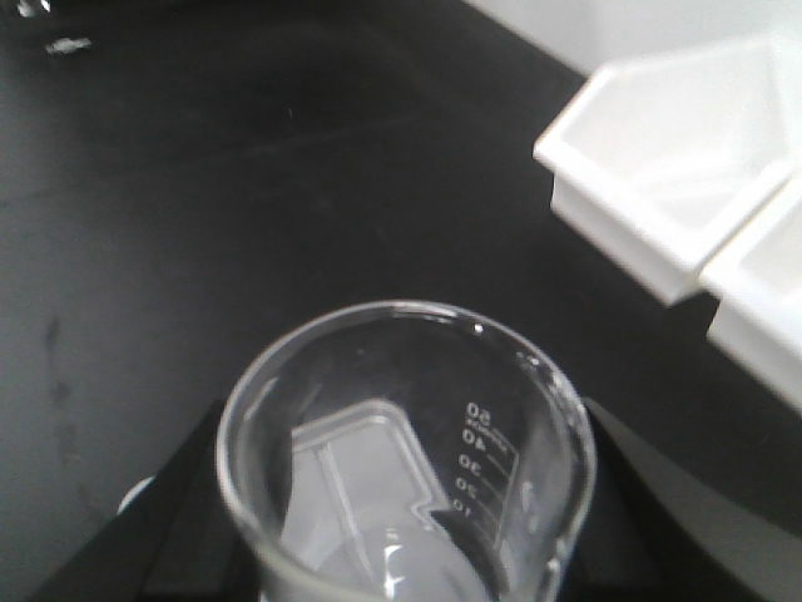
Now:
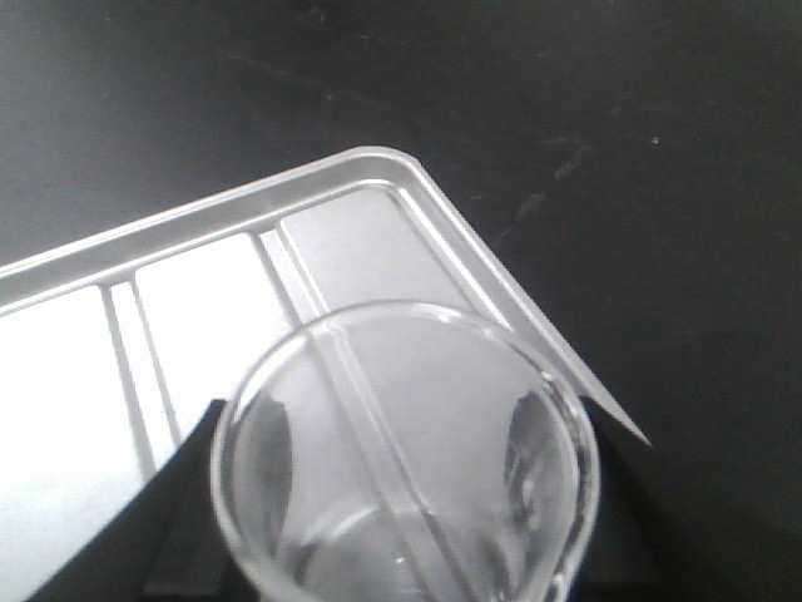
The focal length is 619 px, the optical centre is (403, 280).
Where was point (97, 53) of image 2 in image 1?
[179, 304]
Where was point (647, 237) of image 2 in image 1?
hidden
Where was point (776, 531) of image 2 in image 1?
on the gripper
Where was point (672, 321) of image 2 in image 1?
hidden
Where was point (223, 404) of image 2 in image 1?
on the gripper
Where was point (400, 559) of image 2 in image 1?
out of view
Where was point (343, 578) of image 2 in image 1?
out of view
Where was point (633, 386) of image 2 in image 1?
hidden
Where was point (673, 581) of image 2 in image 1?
on the gripper
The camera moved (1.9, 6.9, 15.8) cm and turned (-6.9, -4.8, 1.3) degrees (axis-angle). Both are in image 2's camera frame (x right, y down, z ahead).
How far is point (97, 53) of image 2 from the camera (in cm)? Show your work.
Same point in image 1: (179, 304)
Lens distortion: small
Without the rotation = (179, 304) rotated by (6.9, 4.8, -1.3) degrees = (235, 234)
Shift in y = 234 - 53 = 181 px
Pixels from centre = 234 - 280 = -46 px
Depth = (focal length * move down - pixels from centre * move ahead) / shift = (619 * 6.9 - (-46) * 15.8) / 181 = (4271.1 - (-726.8)) / 181 = 4997.9 / 181 = 27.6 cm
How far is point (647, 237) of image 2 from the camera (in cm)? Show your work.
Same point in image 1: hidden, so can't triangulate
Estimated depth ≈ 19.9 cm
